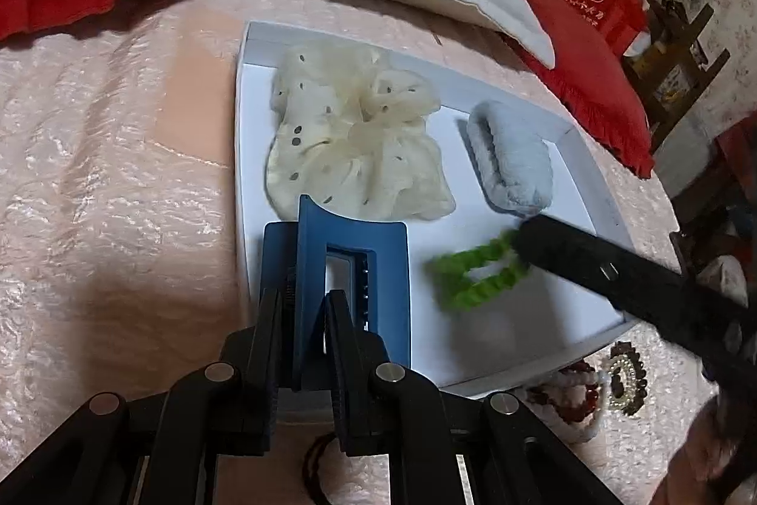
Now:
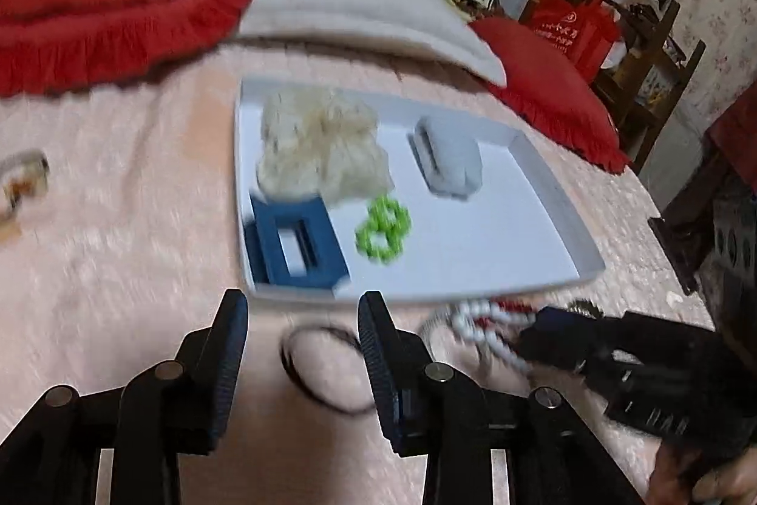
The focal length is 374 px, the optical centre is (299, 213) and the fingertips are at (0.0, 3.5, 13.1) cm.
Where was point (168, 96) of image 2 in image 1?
[139, 44]
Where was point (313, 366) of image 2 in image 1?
[343, 481]
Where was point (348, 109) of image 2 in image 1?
[399, 83]
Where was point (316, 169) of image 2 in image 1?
[358, 175]
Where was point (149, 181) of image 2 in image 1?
[101, 181]
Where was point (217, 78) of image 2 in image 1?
[212, 18]
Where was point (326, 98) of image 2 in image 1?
[366, 62]
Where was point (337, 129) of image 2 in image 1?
[383, 111]
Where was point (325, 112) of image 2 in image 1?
[367, 84]
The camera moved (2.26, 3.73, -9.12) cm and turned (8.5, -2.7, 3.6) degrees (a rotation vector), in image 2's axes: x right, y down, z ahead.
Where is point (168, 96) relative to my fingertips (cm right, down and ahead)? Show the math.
Match in image 1: (139, 44)
Lens distortion: too large to triangulate
Estimated depth: about 30.4 cm
Right of the camera: about -11.6 cm
Down from the camera: about -10.3 cm
From the fingertips = (right, down, depth) - fingertips = (-11.6, -10.3, 30.4) - (0.0, 3.5, 13.1) = (-11.6, -13.8, 17.3) cm
Between the fingers? no
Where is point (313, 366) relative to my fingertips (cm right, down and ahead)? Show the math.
Match in image 1: (343, 481)
Lens distortion: too large to triangulate
Estimated depth: about 19.6 cm
Right of the camera: about 0.8 cm
Down from the camera: about 8.5 cm
From the fingertips = (right, down, depth) - fingertips = (0.8, 8.5, 19.6) - (0.0, 3.5, 13.1) = (0.8, 5.0, 6.5) cm
Between the fingers? no
